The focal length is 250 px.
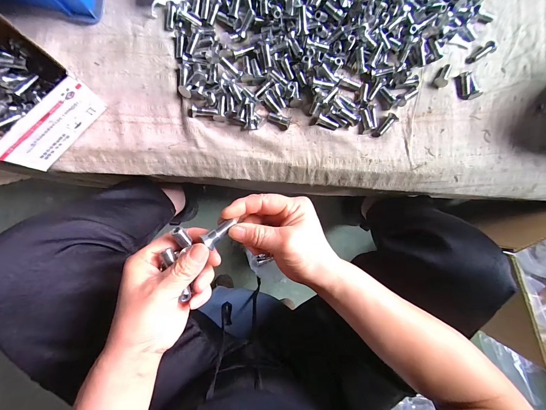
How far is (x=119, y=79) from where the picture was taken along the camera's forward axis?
37.2 centimetres

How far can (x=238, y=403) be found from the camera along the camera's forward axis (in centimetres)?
28.9

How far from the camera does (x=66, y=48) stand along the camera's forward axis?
37.2cm

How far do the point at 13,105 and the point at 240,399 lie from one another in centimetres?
47.3

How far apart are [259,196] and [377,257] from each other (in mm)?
216

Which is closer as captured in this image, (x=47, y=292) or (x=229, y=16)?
(x=47, y=292)

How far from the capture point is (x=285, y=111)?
396mm

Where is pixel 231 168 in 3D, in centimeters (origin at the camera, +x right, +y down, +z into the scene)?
(-6.3, -5.5, 38.3)

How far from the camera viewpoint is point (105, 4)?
1.223 ft

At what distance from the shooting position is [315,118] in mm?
391

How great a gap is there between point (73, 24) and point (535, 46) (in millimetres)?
750

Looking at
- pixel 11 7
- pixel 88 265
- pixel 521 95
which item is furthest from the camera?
pixel 521 95

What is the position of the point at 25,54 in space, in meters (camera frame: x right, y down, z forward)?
(-0.310, -0.188, 0.317)

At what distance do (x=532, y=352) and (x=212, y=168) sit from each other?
64.5 centimetres

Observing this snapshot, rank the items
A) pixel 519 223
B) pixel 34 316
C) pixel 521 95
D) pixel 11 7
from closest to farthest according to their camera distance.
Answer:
pixel 34 316
pixel 11 7
pixel 521 95
pixel 519 223

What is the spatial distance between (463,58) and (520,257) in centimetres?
46.8

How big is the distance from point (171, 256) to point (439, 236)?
28.5cm

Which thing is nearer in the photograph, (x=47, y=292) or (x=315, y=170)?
(x=47, y=292)

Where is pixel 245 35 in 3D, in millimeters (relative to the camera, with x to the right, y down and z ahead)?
(-41, -258, 386)

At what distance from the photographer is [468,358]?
24.1 centimetres

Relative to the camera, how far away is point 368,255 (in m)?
0.37

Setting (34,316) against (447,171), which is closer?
(34,316)

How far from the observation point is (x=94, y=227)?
29.9 centimetres
